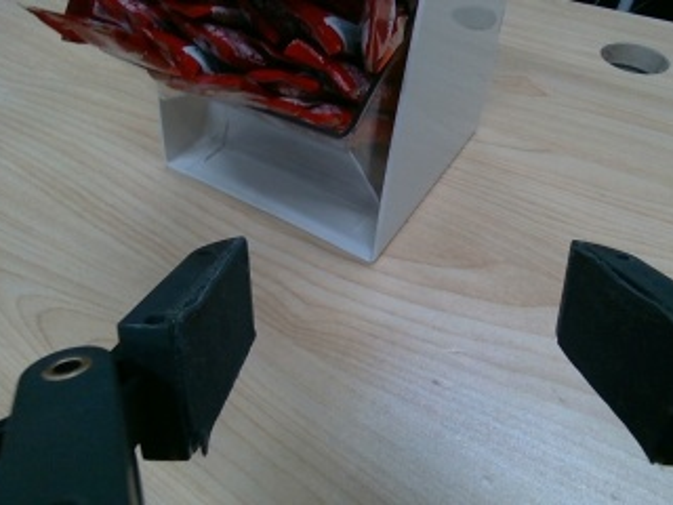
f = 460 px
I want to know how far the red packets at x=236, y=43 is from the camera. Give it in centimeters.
15.3 centimeters

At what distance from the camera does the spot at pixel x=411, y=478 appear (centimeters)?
15.3 centimeters

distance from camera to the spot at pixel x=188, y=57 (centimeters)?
15.4 centimeters

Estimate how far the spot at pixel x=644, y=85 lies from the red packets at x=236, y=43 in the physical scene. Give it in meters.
0.300 meters

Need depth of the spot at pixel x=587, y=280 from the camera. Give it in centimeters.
8.8 centimeters

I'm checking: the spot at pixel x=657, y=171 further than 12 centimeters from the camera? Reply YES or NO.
YES

